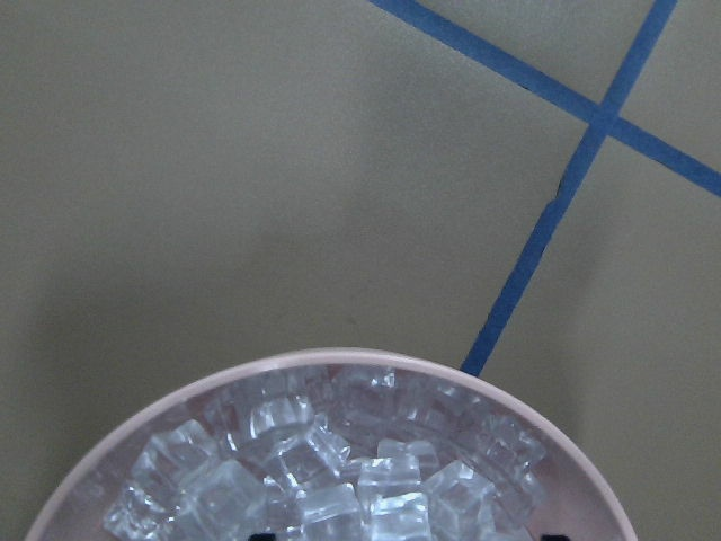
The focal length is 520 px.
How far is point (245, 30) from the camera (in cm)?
23.3
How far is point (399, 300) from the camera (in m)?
0.247
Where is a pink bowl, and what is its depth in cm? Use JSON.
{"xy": [581, 510], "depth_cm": 18.1}
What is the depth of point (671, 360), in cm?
25.9
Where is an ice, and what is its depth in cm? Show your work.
Pixel: (399, 517)
Edges: (371, 516), (427, 516)
Apparent size = 427 - 371 = 56 px
True size ~ 2.0 cm
Depth = focal length * true size / apparent size = 520 * 2.0 / 56 = 18.6 cm
